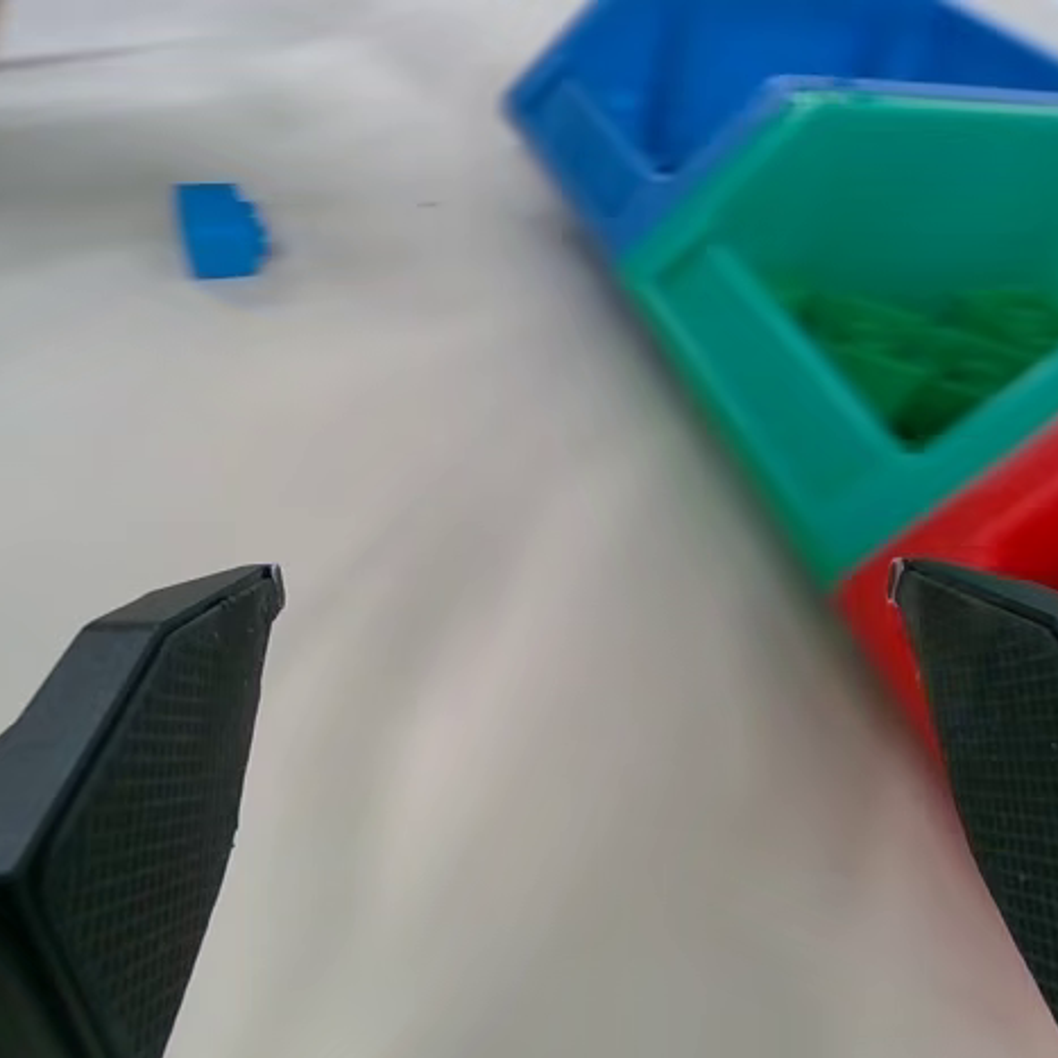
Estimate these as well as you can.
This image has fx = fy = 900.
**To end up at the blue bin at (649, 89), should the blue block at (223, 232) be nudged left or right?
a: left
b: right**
b

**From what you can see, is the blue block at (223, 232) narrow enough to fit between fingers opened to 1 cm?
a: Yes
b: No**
b

